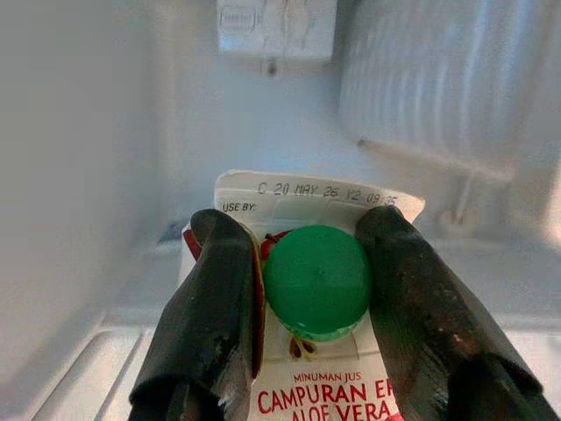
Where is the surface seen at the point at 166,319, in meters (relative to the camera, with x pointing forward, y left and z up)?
(0.063, 0.020, -0.020)

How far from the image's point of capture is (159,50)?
295 millimetres

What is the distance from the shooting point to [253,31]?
0.25 meters

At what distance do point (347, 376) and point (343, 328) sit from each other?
0.02 meters

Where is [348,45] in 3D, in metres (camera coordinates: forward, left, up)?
(0.275, -0.054, 0.126)

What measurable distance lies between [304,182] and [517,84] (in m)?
0.06

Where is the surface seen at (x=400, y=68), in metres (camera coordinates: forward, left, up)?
(0.161, -0.056, 0.063)

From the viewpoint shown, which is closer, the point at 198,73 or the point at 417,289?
the point at 417,289

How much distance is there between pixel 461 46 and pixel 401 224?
0.06 metres

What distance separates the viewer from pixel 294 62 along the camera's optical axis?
0.962 ft

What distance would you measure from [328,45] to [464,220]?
0.19 meters

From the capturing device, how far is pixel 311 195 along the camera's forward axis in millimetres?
94

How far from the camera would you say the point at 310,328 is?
0.251 ft

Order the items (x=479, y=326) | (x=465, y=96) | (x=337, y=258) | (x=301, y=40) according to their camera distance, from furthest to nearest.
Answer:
(x=301, y=40) → (x=465, y=96) → (x=337, y=258) → (x=479, y=326)

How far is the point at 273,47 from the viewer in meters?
0.26

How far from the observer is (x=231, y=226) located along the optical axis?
87mm

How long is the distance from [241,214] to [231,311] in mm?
41

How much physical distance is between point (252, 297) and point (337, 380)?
0.04 m

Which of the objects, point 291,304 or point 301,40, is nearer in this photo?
point 291,304

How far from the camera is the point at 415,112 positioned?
0.14 meters

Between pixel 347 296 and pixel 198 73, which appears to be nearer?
pixel 347 296

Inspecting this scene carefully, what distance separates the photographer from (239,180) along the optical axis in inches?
3.55

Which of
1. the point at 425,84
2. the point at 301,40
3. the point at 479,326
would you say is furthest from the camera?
the point at 301,40
